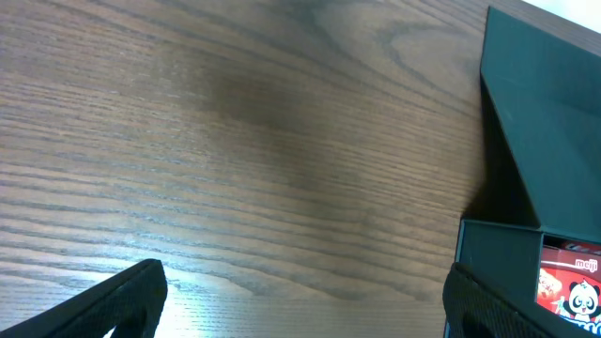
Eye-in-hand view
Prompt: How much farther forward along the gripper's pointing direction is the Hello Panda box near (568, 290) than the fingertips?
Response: 10.4 cm

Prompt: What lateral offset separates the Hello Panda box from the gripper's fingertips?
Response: 21.3 cm right

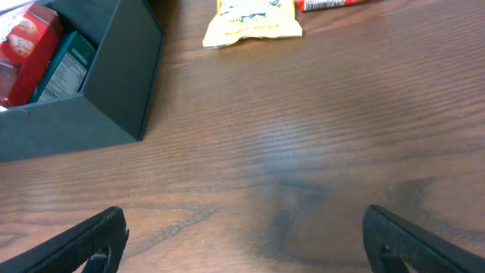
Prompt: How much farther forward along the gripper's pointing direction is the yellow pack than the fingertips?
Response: 23.4 cm

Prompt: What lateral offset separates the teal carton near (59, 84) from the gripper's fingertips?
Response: 21.9 cm left

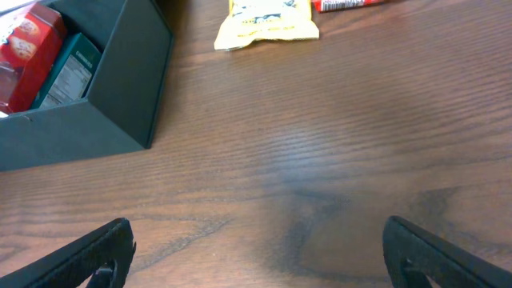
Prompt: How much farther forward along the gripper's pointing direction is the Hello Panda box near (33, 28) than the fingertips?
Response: 23.2 cm

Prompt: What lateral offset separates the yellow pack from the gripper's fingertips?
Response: 0.7 cm right

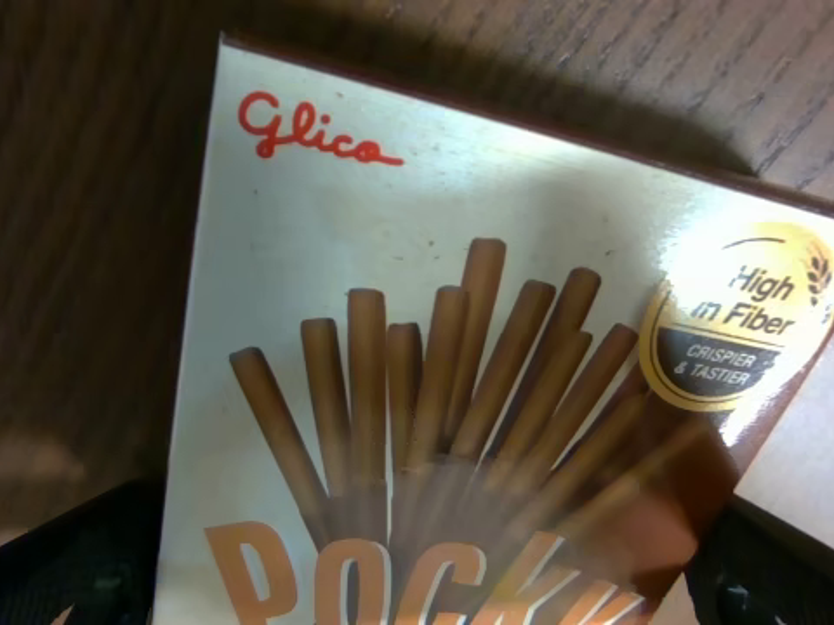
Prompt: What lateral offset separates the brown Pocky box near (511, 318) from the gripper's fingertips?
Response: 1.2 cm right

